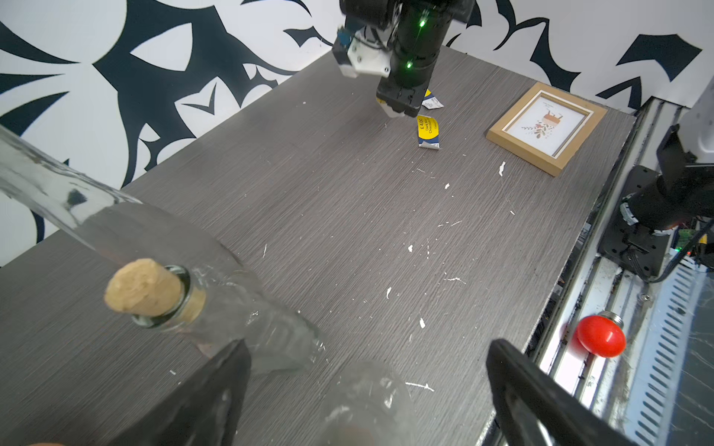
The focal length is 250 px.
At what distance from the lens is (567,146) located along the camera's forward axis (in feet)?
1.513

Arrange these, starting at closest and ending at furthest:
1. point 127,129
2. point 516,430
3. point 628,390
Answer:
point 516,430 < point 628,390 < point 127,129

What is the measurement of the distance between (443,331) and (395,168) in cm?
27.9

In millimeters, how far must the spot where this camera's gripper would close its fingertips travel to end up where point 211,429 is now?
53

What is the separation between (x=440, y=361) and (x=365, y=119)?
0.458 metres

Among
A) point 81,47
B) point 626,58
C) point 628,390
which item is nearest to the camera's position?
point 628,390

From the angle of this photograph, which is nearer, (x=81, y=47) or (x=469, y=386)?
(x=469, y=386)

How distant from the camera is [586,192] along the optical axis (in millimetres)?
433

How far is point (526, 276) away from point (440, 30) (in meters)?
0.330

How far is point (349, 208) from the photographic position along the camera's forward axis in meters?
0.448

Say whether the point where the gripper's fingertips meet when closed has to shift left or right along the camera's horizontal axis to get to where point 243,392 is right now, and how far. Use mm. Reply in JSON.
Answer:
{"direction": "left", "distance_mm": 46}

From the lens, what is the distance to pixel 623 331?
12.88 inches

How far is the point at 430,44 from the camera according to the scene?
279 mm

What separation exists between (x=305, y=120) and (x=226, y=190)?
0.226 m

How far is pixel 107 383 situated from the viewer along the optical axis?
13.28 inches

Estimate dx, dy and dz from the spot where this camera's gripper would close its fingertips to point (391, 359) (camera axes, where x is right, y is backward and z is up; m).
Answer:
(0.035, -0.233, -0.129)

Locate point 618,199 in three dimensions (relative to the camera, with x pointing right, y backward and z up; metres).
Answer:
(0.423, -0.416, 0.022)

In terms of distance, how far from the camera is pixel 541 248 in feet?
1.278

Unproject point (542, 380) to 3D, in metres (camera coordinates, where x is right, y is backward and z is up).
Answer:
(0.051, -0.072, -0.045)

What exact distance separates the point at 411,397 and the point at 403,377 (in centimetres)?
2.1

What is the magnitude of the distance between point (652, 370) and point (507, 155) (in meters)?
0.347

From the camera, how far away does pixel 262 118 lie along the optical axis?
23.21 inches

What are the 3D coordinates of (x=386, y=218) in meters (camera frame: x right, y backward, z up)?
(0.039, -0.434, -0.007)

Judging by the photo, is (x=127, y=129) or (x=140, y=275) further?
(x=127, y=129)

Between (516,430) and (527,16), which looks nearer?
(516,430)

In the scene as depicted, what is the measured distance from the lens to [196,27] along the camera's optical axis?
48.7 centimetres

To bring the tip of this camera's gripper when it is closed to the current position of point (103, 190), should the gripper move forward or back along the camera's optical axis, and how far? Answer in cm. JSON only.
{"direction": "forward", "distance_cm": 9.0}
